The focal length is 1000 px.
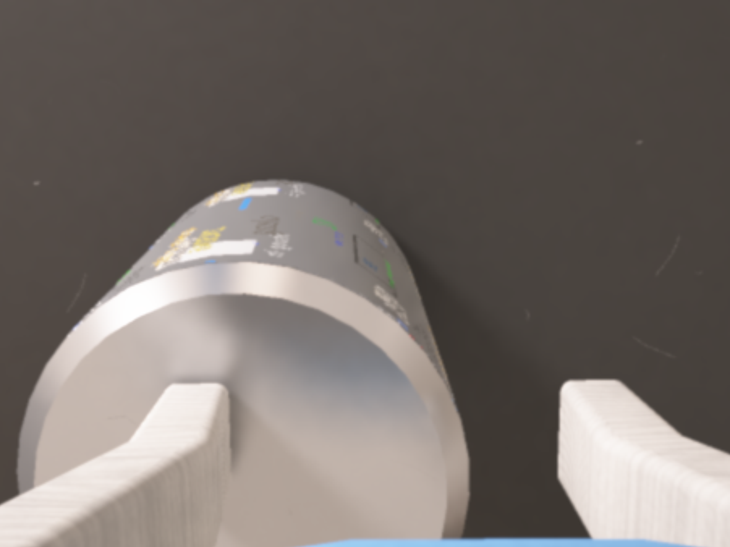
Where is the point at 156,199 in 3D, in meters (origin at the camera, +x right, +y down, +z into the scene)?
(-0.055, -0.019, 0.259)

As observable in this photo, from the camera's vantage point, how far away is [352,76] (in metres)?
0.254

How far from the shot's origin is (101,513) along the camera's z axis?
0.366 ft

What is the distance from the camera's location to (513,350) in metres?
0.270

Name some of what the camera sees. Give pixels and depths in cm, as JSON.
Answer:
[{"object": "can", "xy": [287, 366], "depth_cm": 15.5}]

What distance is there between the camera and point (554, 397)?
27.4 cm

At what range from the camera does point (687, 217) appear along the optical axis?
264 millimetres

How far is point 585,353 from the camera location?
0.271 m

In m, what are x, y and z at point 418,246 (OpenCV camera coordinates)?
(0.014, -0.007, 0.264)

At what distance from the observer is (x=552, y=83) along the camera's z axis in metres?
0.255

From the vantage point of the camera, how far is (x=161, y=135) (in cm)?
25.5
